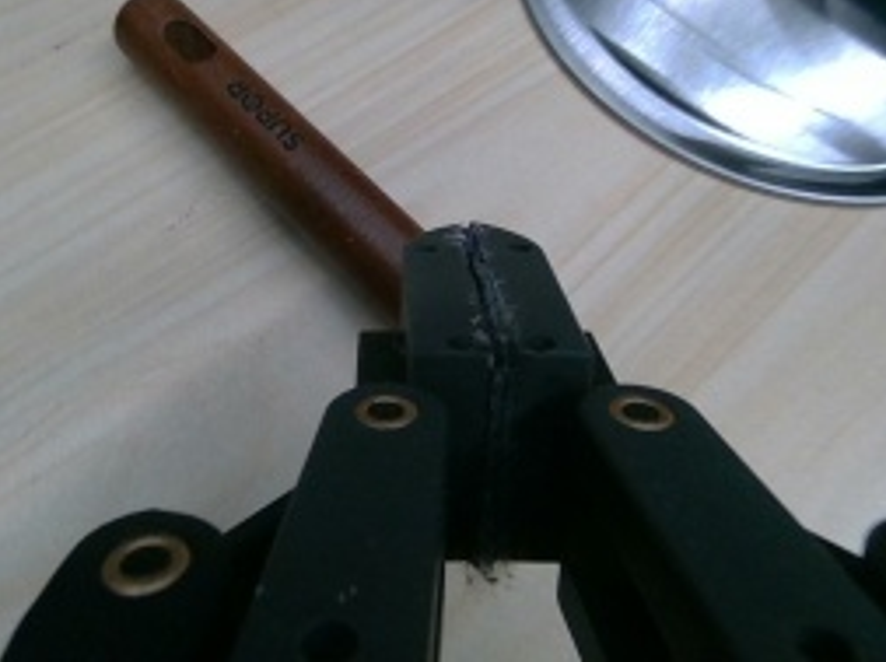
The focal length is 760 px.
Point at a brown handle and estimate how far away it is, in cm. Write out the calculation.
Position in the image: (260, 145)
Opposite edges: (245, 170), (300, 116)
Apparent size = √((300 - 245)² + (170 - 116)²) = 77 px
Real size ≈ 1.6 cm
Depth = focal length × real size / apparent size = 760 × 1.6 / 77 = 15.8 cm
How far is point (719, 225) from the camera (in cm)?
17.2
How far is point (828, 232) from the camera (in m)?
0.173
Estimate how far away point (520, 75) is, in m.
0.188
